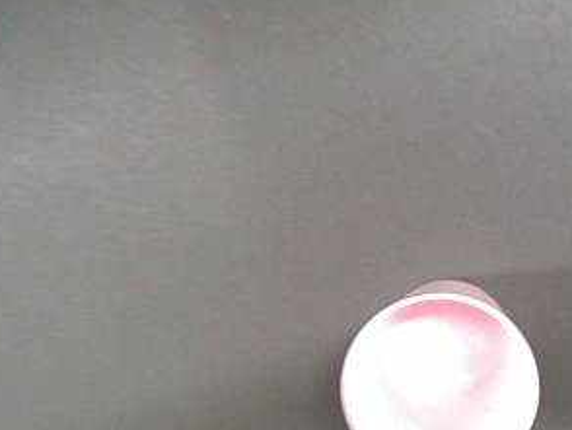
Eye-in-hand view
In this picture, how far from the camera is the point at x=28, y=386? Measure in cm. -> 41.9 cm.
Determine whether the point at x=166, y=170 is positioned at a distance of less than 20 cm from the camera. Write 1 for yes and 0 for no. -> 0
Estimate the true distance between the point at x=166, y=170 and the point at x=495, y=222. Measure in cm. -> 16.3 cm.
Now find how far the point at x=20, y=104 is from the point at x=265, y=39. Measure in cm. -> 12.8 cm.
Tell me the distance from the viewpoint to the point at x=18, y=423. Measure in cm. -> 42.3 cm.
